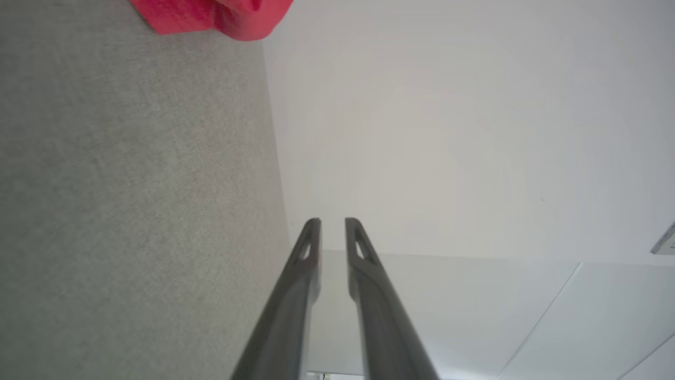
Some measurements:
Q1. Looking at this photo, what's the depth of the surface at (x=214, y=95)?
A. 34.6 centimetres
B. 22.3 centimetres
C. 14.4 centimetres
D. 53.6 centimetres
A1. B. 22.3 centimetres

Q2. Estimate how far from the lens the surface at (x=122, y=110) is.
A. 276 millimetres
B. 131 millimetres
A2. B. 131 millimetres

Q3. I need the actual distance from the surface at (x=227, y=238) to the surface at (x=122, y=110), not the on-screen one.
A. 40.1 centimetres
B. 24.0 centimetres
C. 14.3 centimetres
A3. C. 14.3 centimetres

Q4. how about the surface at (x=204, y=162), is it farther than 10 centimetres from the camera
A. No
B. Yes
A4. B. Yes

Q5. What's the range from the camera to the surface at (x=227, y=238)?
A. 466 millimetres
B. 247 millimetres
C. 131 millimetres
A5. B. 247 millimetres

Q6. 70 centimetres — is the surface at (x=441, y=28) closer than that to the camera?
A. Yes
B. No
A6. A. Yes

